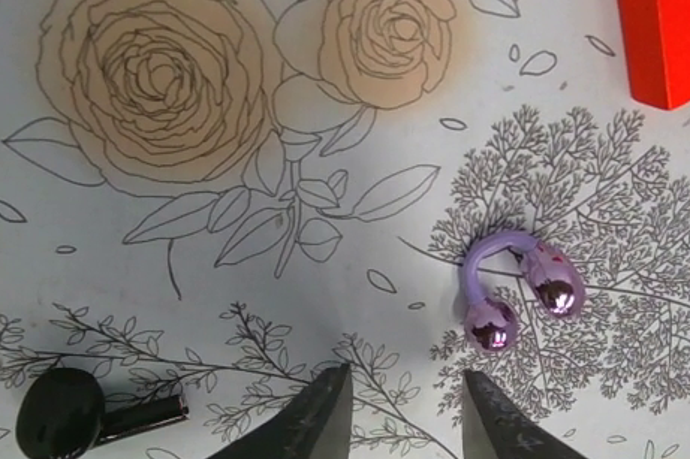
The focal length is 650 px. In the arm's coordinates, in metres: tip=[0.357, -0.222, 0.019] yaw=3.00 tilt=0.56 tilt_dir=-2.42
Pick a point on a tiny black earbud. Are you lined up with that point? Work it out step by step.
Tiny black earbud: pixel (63, 426)
Spot straight below the gripper: (393, 368)
Offset right in the picture ≈ -0.069 m
Offset up in the picture ≈ 0.008 m, after correcting for the viewing angle (in raw pixels, the point is below the landing spot)
Picture right, in the arm's axes = (cos(yaw), sin(yaw)) = (cos(3.00), sin(3.00)) = (-0.990, 0.141)
Picture up, in the arm's axes = (-sin(yaw), cos(yaw)) = (-0.141, -0.990)
Move = offset right · picture right + offset up · picture up = -0.069 · (-0.990, 0.141) + 0.008 · (-0.141, -0.990) = (0.067, -0.018) m
Target = tip + move = (0.357, -0.222) + (0.067, -0.018) = (0.424, -0.240) m
Length of the move = √(0.067² + (-0.018)²) = 0.069 m
Lined up (within 0.02 m)? 0.069 ≥ 0.02, so no
